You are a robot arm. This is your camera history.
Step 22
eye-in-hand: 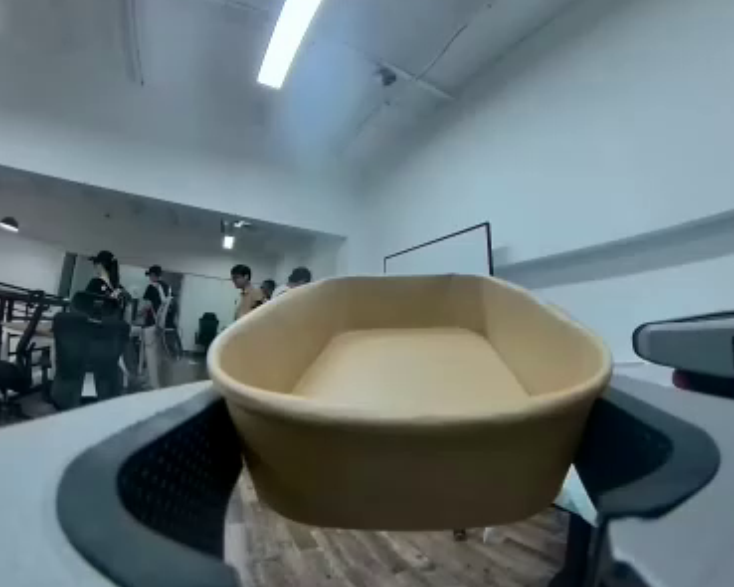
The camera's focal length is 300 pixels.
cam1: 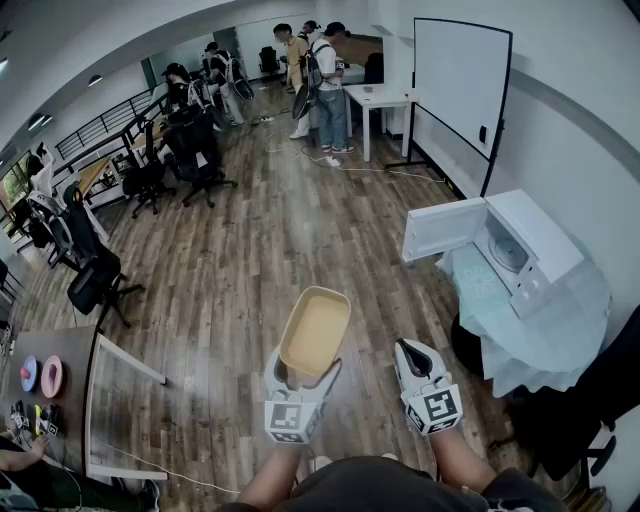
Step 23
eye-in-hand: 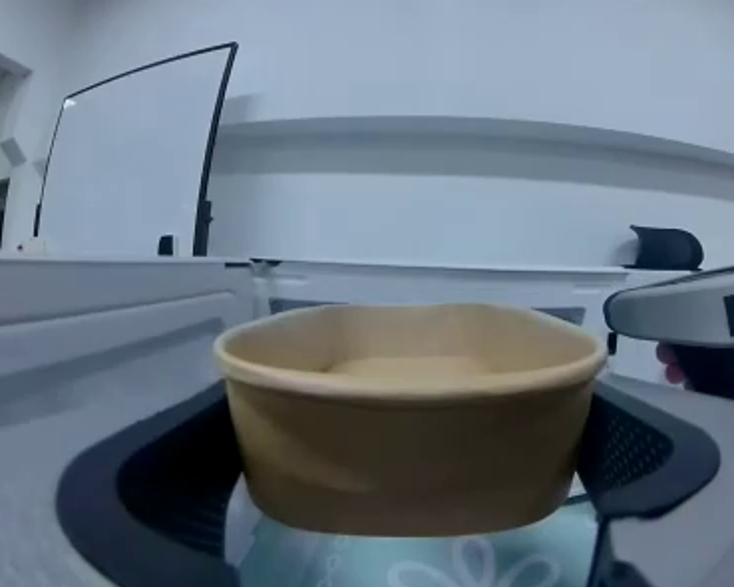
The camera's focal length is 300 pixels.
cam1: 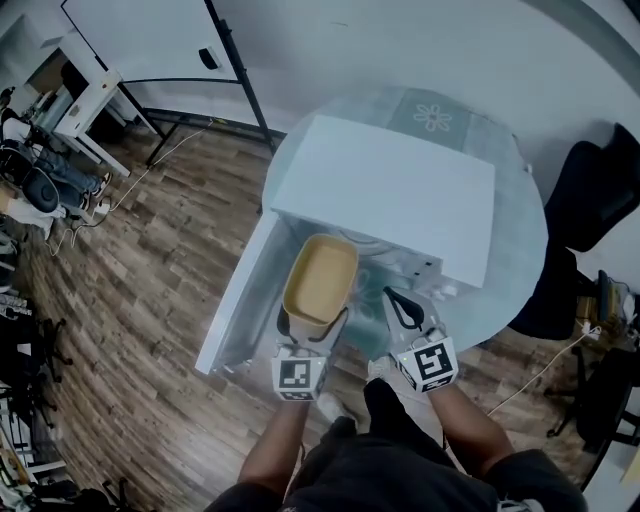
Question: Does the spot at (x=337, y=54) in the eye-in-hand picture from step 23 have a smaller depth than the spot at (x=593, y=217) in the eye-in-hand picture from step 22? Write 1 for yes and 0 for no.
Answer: 1

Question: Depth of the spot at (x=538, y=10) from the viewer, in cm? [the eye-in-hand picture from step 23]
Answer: 73 centimeters

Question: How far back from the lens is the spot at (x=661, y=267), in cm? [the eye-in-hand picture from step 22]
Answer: 104 centimeters

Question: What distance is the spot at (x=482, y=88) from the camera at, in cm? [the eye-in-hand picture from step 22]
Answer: 195 centimeters

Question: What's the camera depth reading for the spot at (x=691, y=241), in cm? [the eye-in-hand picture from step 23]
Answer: 73 centimeters

